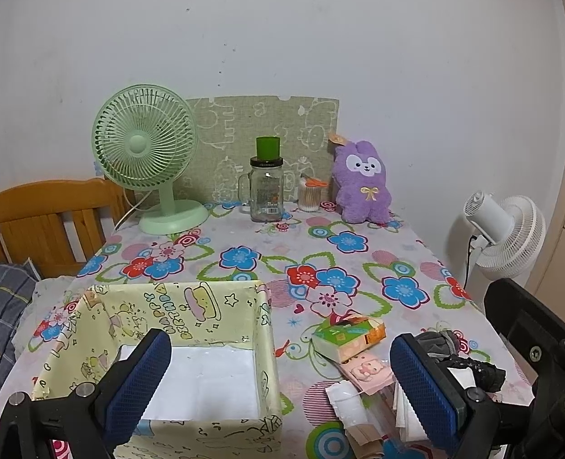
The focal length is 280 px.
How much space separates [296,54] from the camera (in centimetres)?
60.3

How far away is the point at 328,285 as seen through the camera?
16.73 inches

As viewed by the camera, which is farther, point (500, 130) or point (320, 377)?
point (500, 130)

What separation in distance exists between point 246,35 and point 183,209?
0.469 metres

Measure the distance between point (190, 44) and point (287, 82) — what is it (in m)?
0.271

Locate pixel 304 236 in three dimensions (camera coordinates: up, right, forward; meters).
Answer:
(-0.013, 0.046, 0.575)

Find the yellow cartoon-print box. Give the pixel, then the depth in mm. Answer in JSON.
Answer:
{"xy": [204, 440], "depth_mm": 136}

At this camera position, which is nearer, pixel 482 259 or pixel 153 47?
pixel 153 47

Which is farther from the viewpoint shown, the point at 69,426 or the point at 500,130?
the point at 500,130

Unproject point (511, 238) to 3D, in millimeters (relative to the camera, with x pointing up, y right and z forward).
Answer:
(-9, 664, 608)

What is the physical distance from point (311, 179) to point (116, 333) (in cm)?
54.2

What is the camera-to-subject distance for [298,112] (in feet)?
2.201

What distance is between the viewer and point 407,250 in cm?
53.3

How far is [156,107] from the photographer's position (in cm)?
43.1

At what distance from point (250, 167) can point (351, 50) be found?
42.1cm

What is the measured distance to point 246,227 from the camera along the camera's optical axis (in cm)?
61.3

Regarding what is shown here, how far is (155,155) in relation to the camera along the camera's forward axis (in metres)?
0.469

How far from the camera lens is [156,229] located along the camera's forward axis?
1.912 feet
